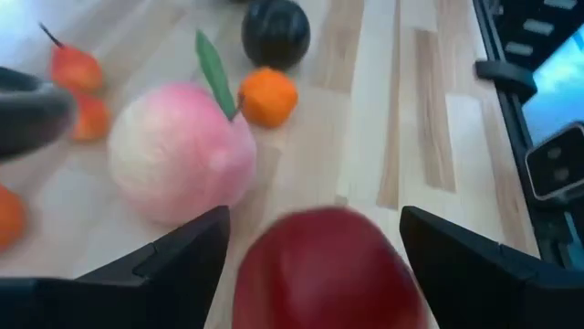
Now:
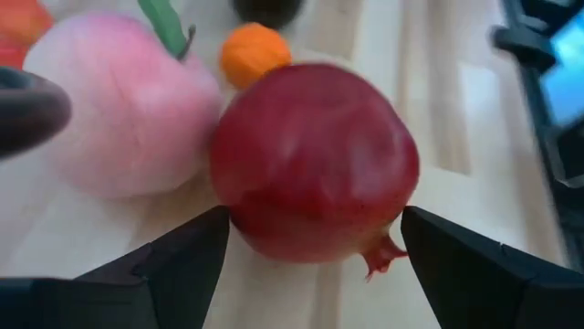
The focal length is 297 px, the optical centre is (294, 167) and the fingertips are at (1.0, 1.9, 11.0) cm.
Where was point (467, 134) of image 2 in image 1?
[453, 157]
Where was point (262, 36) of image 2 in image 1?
[273, 80]
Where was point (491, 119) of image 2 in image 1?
[474, 143]
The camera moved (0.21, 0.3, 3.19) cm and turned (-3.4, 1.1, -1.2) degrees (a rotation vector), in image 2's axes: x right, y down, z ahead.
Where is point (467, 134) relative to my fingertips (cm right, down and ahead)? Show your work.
Same point in image 1: (453, 157)
Lens distortion: small
Without the rotation = (453, 157) rotated by (3.4, -1.1, 1.2) degrees = (447, 143)
Shift in x = 447 - 467 = -20 px
Pixels from centre = 447 - 294 = 153 px
Depth = (focal length · move right - pixels from centre · move ahead) / shift = (297 · 0.21 - 153 · 3.19) / (-20) = (62.37 - 488.07) / (-20) = -425.7 / (-20) = 21.3 cm
Right of the camera ≈ 12.6 cm
Down from the camera ≈ -2.4 cm
From the fingertips = (right, down, depth) - fingertips = (12.6, -2.4, 21.3) - (1.0, 1.9, 11.0) = (11.6, -4.3, 10.3) cm
Would the fingertips close on that exact spot? no
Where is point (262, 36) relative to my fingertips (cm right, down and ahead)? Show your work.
Same point in image 1: (273, 80)
Lens distortion: small
Without the rotation = (273, 80) rotated by (3.4, -1.1, 1.2) degrees = (269, 60)
Shift in y = 60 - 36 = 24 px
Pixels from centre = 60 - 167 = -107 px
Depth = (focal length · move down - pixels from centre · move ahead) / shift = (297 · 0.3 - (-107) · 3.19) / 24 = (89.1 - (-341.33)) / 24 = 430.43 / 24 = 17.9 cm
Right of the camera = (x - centre x) · depth / focal length = (262 - 294) · 17.9 / 297 = -1.9 cm
Down from the camera = (y - centre y) · depth / focal length = (36 - 167) · 17.9 / 297 = -7.9 cm
From the fingertips = (right, down, depth) - fingertips = (-1.9, -7.9, 17.9) - (1.0, 1.9, 11.0) = (-2.9, -9.8, 6.9) cm
Would the fingertips close on that exact spot? no
